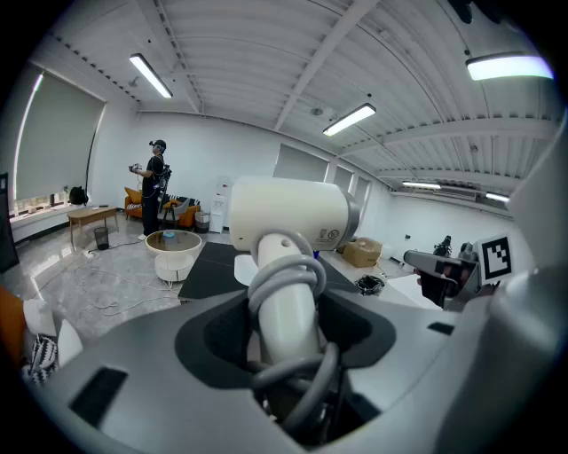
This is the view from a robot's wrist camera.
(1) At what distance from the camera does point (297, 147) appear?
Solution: 308.7 cm
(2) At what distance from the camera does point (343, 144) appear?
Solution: 286.0 cm
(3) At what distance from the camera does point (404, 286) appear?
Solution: 116.4 cm
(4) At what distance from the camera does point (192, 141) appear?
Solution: 229.6 cm
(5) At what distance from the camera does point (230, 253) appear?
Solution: 66.1 cm
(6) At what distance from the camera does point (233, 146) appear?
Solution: 263.0 cm
